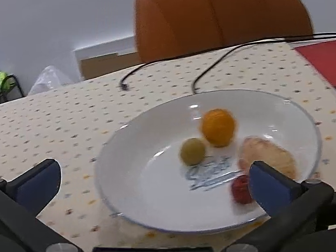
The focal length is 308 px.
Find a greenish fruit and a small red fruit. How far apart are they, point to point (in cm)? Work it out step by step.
Greenish fruit: pixel (192, 152), depth ≈ 29.1 cm
Small red fruit: pixel (241, 189), depth ≈ 23.0 cm
Difference across the image ≈ 3.8 cm
Depth difference = 29.1 − 23.0 = 6.1 cm
Straight-line distance = √(difference across the image² + depth difference²) = √(3.8² + 6.1²) = 7.2 cm
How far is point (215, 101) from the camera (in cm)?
34.6
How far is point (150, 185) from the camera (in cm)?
28.4
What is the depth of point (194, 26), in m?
0.722
